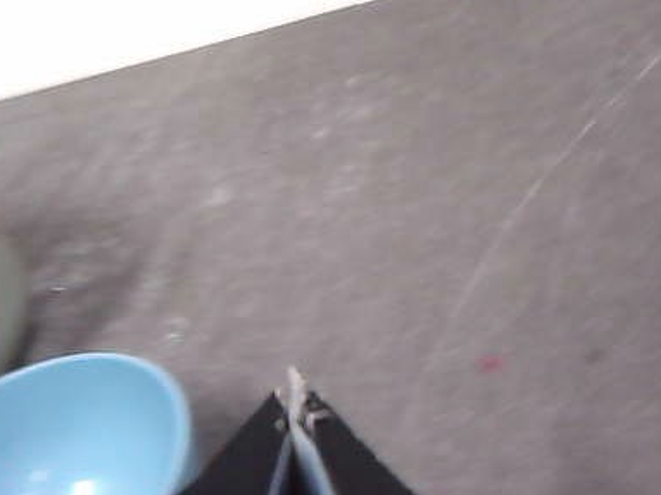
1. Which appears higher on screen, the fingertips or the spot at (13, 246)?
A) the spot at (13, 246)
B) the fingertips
A
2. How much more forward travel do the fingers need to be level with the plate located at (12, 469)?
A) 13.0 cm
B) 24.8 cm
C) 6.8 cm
A
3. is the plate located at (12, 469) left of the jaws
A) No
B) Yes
B
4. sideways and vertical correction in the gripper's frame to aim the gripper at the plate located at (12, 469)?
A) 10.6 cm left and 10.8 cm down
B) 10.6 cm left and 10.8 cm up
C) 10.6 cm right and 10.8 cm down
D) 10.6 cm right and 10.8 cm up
A
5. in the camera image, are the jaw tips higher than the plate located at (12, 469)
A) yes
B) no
A
